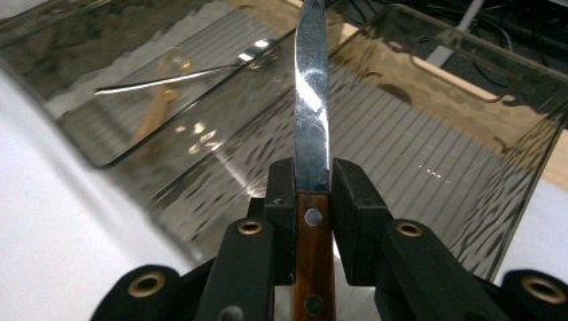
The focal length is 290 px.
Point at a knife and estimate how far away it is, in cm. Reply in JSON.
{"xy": [312, 289], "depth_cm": 8.2}
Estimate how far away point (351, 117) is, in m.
0.28
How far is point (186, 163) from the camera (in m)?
0.22
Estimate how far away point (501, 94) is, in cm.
24.5
